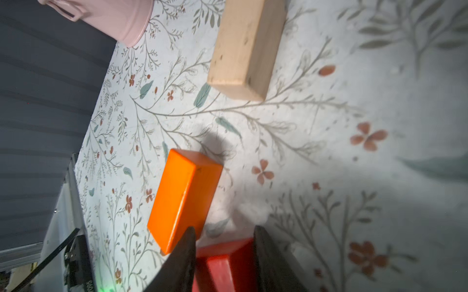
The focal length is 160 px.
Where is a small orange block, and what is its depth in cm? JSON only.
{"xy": [192, 172], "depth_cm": 10.1}
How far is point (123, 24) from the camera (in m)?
0.23
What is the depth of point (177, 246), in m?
0.08
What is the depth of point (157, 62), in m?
0.20
